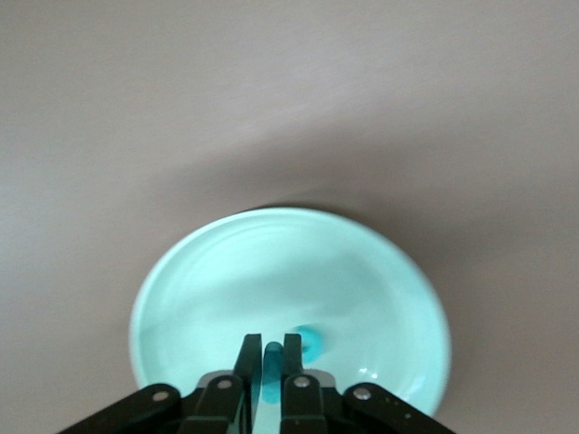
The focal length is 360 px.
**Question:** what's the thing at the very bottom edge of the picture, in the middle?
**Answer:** it's the robot's gripper, with its two fingers close together.

**Question:** How far away from the viewer does the spot at pixel x=475, y=168 sit (cm)?
**Answer:** 21.2 cm

**Question:** Estimate the distance between the camera and the spot at pixel x=388, y=119. I need it in cm.
**Answer:** 20.9 cm

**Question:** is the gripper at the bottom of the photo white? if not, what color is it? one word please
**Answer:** black

**Question:** How far would I have to move to get from the point at x=273, y=359 to the spot at pixel x=506, y=128 in a straight line (cm)?
**Answer:** 18.1 cm

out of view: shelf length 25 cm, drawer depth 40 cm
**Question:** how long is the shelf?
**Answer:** the shelf is 25 cm long.

**Question:** Which one is closer up, the point at x=273, y=359 or the spot at pixel x=446, y=276?
**Answer:** the point at x=273, y=359

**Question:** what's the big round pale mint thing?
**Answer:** a plate or shallow dish

